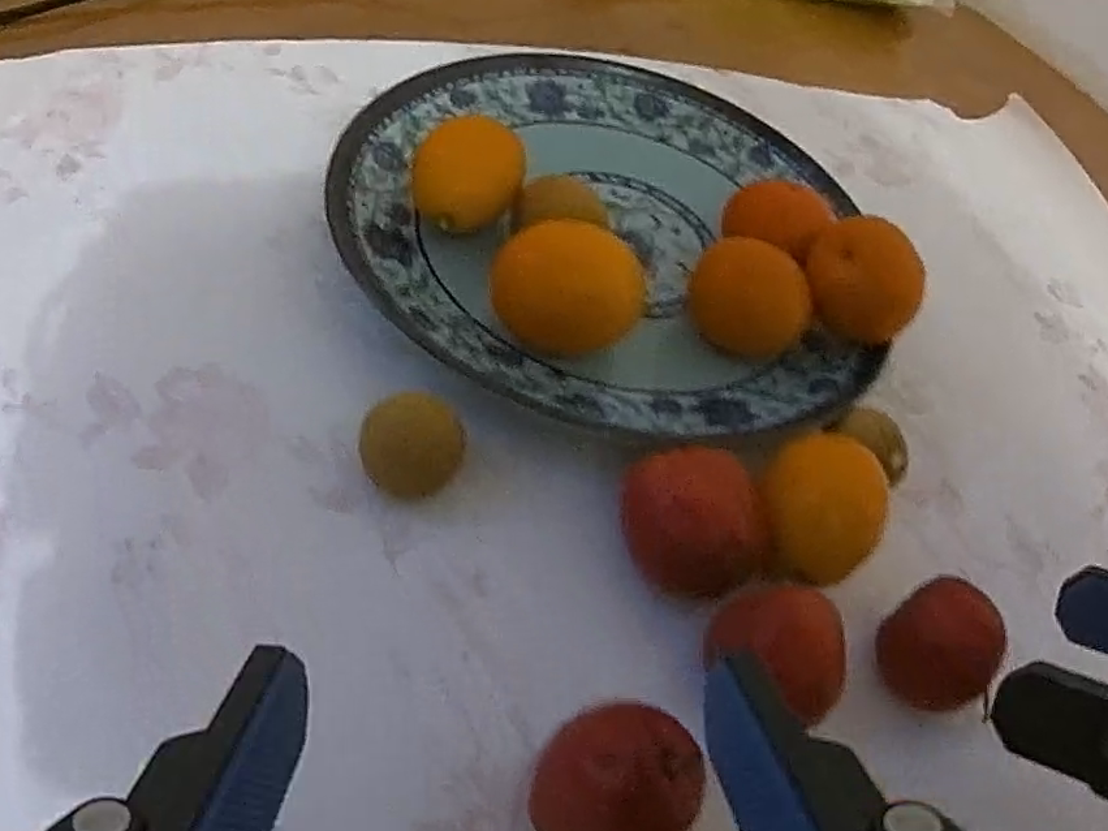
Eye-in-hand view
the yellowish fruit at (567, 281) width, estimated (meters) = 0.038
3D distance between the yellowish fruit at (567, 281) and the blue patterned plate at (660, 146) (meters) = 0.118
